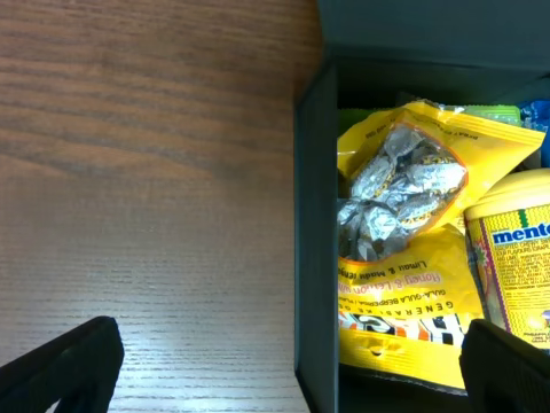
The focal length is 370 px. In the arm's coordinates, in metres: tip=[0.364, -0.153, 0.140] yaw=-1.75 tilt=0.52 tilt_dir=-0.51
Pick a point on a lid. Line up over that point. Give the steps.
Lid: at (539, 187)
Spot straight below the gripper: (244, 265)
Offset right in the picture: about 0.149 m
Offset up in the picture: about 0.048 m
Picture right, in the arm's axes = (cos(yaw), sin(yaw)) = (cos(-1.75), sin(-1.75)) = (-0.178, -0.984)
Picture up, in the arm's axes = (-sin(yaw), cos(yaw)) = (0.984, -0.178)
Move = offset right * picture right + offset up * picture up = 0.149 * (-0.178, -0.984) + 0.048 * (0.984, -0.178) = (0.021, -0.155) m
Goal = tip + move = (0.364, -0.153) + (0.021, -0.155) = (0.385, -0.308) m
Length of the move = sqrt(0.021^2 + (-0.155)^2) = 0.156 m
Lined up already (within 0.02 m)? 0.156 >= 0.02, so no
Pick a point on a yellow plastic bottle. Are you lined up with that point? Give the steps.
Yellow plastic bottle: at (535, 263)
Spot straight below the gripper: (244, 265)
Offset right in the picture: about 0.144 m
Offset up in the picture: about 0.009 m
Picture right, in the arm's axes = (cos(yaw), sin(yaw)) = (cos(-1.75), sin(-1.75)) = (-0.178, -0.984)
Picture up, in the arm's axes = (-sin(yaw), cos(yaw)) = (0.984, -0.178)
Move = offset right * picture right + offset up * picture up = 0.144 * (-0.178, -0.984) + 0.009 * (0.984, -0.178) = (-0.017, -0.143) m
Goal = tip + move = (0.364, -0.153) + (-0.017, -0.143) = (0.347, -0.296) m
Length of the move = sqrt((-0.017)^2 + (-0.143)^2) = 0.144 m
Lined up (within 0.02 m)? 0.144 >= 0.02, so no
